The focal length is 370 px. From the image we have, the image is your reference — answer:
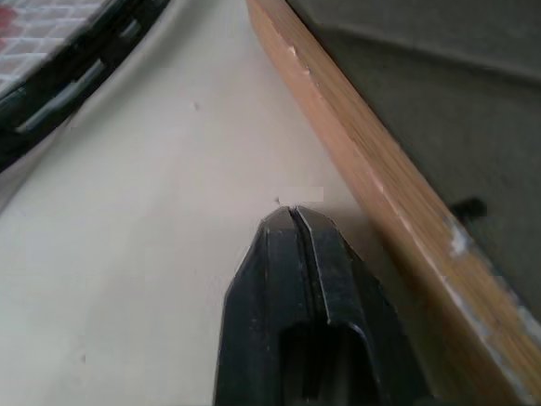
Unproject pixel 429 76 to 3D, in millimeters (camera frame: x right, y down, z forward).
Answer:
(41, -33, 95)

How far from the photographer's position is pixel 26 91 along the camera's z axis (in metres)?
0.125

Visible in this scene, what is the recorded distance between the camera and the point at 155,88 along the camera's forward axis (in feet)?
0.470

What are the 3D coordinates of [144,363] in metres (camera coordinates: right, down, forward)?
(-0.032, 0.041, 0.091)

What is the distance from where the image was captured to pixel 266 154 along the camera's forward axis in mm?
116

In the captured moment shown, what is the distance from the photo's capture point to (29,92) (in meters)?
0.125

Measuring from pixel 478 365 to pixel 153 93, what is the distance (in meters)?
0.134

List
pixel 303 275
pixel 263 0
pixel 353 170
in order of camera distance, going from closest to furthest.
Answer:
pixel 303 275, pixel 353 170, pixel 263 0

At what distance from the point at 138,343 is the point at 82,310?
0.021 m

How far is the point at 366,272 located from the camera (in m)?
0.069

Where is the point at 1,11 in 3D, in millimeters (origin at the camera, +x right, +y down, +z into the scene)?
(-125, -89, 166)

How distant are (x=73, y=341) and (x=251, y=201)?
2.46 inches

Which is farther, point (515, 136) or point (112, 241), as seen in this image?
point (112, 241)

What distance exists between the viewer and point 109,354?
94 mm

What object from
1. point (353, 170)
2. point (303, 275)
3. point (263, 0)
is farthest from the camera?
point (263, 0)

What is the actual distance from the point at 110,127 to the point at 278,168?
0.070 meters

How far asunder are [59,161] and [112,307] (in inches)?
2.51

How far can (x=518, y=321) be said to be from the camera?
0.064 meters

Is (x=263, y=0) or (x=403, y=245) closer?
(x=403, y=245)

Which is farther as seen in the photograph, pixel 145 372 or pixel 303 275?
pixel 145 372

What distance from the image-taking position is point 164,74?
0.146m

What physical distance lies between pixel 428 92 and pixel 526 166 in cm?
2.9

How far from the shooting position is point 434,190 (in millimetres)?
78
